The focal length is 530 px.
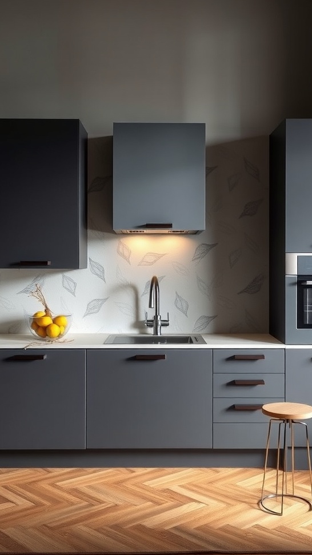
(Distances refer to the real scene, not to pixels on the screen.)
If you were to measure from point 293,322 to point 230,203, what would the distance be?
97 cm

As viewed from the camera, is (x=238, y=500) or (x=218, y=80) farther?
(x=218, y=80)

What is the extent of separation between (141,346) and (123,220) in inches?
30.4

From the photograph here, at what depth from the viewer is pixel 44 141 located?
318 centimetres

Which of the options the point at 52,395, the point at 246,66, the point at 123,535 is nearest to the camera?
the point at 123,535

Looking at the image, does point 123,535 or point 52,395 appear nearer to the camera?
point 123,535

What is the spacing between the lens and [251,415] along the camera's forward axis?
3084 mm

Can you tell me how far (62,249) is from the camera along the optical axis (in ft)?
10.5

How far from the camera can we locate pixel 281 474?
10.1 feet

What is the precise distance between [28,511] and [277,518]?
1.20 m

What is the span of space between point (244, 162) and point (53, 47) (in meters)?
1.51

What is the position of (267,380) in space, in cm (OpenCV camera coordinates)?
(65, 60, 309)

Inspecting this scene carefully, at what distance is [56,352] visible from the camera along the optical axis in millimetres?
3061

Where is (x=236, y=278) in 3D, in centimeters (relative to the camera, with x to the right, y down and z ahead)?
(55, 0, 363)

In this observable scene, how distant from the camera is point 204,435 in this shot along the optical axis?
308 centimetres

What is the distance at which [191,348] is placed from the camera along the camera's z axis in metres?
3.07

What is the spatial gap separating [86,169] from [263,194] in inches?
47.7

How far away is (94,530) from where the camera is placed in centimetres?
240

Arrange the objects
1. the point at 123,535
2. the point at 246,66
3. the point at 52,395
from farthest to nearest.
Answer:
the point at 246,66
the point at 52,395
the point at 123,535

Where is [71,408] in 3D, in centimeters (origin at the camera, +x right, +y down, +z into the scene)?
(-49, 76, 307)

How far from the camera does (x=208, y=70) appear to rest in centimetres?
360

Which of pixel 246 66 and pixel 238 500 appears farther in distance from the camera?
pixel 246 66

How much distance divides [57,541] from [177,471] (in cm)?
96
